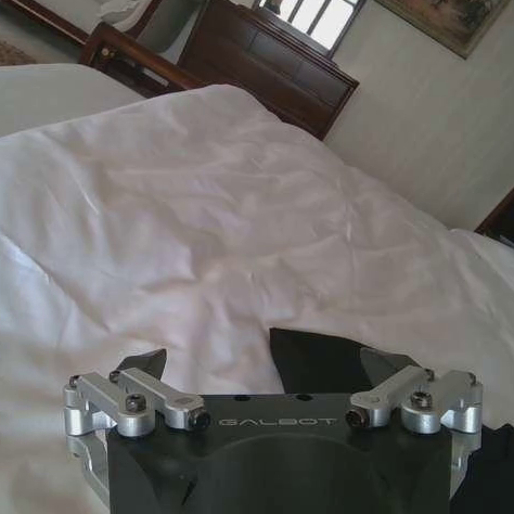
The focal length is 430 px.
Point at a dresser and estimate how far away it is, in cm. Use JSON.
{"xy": [235, 47], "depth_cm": 289.8}
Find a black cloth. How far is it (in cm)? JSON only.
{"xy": [513, 478], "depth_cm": 46.6}
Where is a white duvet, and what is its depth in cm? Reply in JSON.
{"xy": [182, 223], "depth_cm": 51.5}
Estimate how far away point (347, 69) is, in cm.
325.8
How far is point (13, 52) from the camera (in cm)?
253.3
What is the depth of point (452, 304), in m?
0.83
